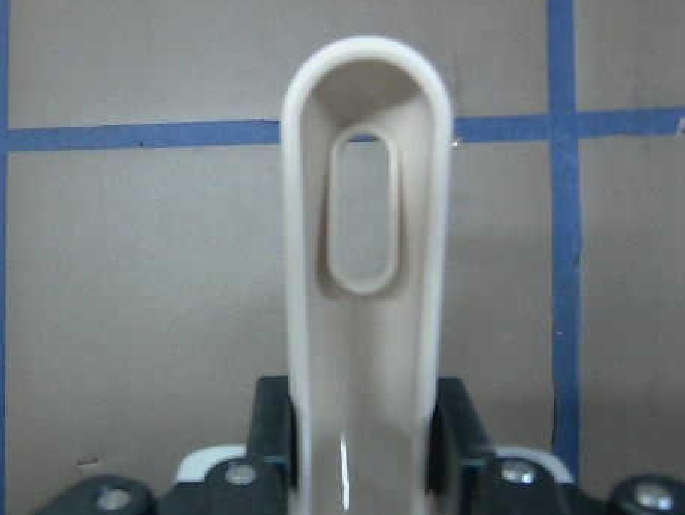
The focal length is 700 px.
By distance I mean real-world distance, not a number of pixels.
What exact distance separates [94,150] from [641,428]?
0.807ft

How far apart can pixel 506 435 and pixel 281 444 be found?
168 millimetres

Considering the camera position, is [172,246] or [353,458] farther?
[172,246]

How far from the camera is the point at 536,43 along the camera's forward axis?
0.886 ft

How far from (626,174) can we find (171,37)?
191 mm

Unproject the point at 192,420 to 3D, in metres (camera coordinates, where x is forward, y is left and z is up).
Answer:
(0.287, 0.062, -0.068)

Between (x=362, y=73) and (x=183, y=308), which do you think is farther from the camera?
(x=183, y=308)

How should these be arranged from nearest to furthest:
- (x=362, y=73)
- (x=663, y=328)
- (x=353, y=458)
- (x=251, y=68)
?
(x=362, y=73)
(x=353, y=458)
(x=663, y=328)
(x=251, y=68)

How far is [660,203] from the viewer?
26.3cm

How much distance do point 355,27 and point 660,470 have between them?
20.4 cm

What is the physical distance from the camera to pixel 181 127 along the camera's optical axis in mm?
290

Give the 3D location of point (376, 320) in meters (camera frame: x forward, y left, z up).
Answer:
(0.160, -0.008, -0.014)

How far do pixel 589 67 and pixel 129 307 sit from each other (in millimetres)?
207

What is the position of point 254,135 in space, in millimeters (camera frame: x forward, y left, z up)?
(286, 36, 50)

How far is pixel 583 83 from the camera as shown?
26.8cm

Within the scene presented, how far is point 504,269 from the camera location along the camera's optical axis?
0.887ft

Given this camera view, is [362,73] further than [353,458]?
No

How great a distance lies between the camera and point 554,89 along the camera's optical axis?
269 mm

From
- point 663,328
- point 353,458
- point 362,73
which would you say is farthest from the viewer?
point 663,328

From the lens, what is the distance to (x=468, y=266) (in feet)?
0.893

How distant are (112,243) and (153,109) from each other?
60 millimetres

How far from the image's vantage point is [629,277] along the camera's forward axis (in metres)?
0.264

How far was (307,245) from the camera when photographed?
146mm
